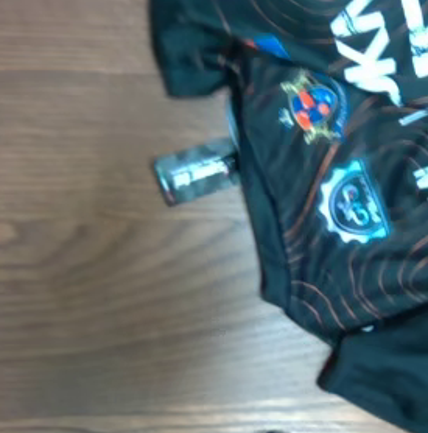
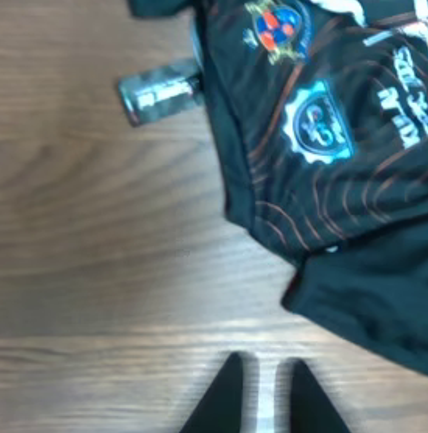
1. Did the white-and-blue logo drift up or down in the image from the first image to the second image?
up
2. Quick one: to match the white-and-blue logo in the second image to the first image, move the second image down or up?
down
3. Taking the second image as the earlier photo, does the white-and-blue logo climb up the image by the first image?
no
